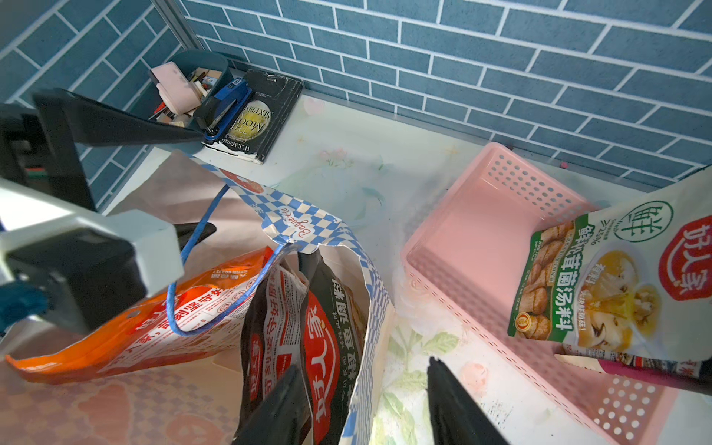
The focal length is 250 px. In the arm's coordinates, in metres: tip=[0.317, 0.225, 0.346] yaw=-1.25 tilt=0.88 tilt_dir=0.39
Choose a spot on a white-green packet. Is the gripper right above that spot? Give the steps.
White-green packet: at (616, 277)
Going straight down, the gripper lands at: (378, 353)
Error right in the image ≈ 0.264 m
Error up in the image ≈ 0.076 m
Image right, in the arm's axes = (cos(yaw), sin(yaw)) = (cos(-1.25), sin(-1.25)) = (0.315, -0.949)
Image up, in the arm's axes = (-sin(yaw), cos(yaw)) = (0.949, 0.315)
Move = error right × image right + error up × image up = 0.264 × (0.315, -0.949) + 0.076 × (0.949, 0.315) = (0.155, -0.227) m
Target = tip + move = (0.317, 0.225) + (0.155, -0.227) = (0.472, -0.002) m
Distance to move = √(0.155² + (-0.227)²) = 0.275 m
Lined up (within 0.02 m)? 0.275 ≥ 0.02, so no
